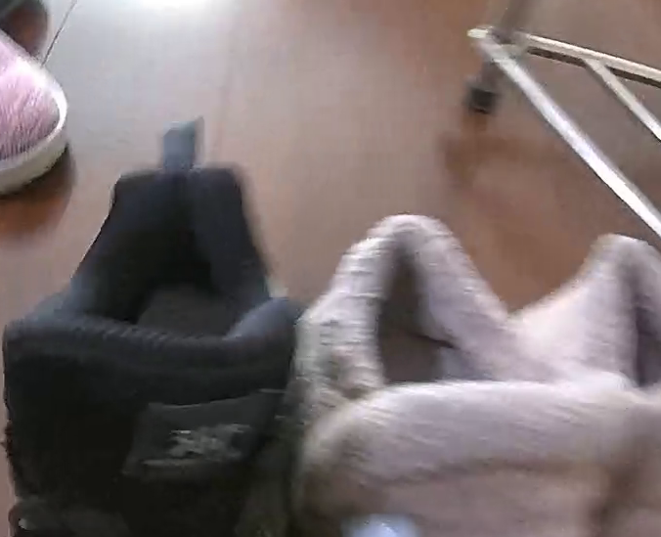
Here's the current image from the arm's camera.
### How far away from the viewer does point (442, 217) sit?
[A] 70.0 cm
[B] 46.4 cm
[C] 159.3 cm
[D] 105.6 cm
[B]

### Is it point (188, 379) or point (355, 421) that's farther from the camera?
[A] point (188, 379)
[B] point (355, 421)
[B]

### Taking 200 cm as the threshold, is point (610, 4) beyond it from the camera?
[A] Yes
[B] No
[B]

